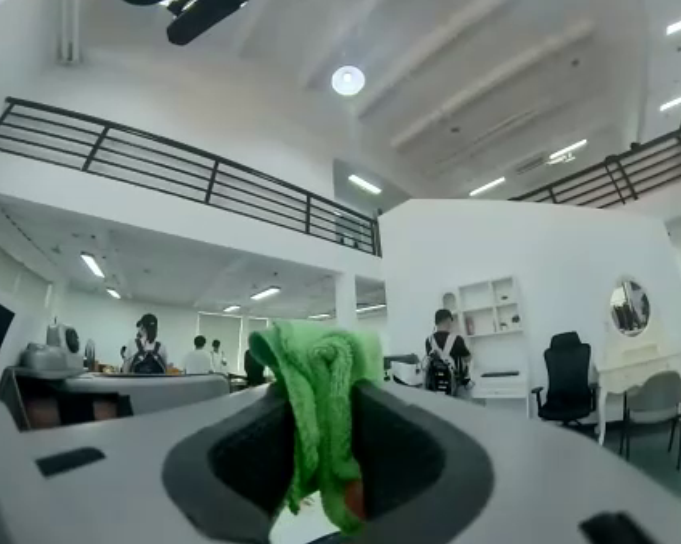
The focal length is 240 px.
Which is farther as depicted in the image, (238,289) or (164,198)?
(238,289)

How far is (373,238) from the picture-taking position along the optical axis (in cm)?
457.2

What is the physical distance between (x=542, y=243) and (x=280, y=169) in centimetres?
377.3

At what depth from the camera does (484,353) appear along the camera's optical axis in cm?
264.2

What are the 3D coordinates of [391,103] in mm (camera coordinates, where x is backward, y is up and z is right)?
(-4650, 3723, 1148)

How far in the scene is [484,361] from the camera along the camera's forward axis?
261.7 cm

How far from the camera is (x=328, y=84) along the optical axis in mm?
4191

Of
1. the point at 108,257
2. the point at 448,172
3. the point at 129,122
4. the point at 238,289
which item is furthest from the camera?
the point at 448,172

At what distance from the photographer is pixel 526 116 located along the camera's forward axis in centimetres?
432.8

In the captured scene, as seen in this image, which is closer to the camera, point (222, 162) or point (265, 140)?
point (222, 162)

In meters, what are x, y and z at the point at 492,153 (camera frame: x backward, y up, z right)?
(-5.557, 3.173, 4.128)

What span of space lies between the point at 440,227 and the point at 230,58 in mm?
4772

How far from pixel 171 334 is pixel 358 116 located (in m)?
7.375

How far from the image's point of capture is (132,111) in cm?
224.0

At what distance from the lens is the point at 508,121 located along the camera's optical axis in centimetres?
457.4

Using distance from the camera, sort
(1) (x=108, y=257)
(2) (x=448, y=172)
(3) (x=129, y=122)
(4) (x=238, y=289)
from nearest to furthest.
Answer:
(3) (x=129, y=122) → (1) (x=108, y=257) → (4) (x=238, y=289) → (2) (x=448, y=172)

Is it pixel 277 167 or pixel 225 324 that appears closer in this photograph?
pixel 277 167

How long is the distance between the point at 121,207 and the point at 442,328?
144.48 inches

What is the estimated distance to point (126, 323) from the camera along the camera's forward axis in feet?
16.370

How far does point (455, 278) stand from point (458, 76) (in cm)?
429.5

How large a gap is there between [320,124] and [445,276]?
371.0 centimetres

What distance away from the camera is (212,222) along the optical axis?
2.536 meters

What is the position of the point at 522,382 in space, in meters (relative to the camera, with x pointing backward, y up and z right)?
(-2.142, -1.195, 1.951)
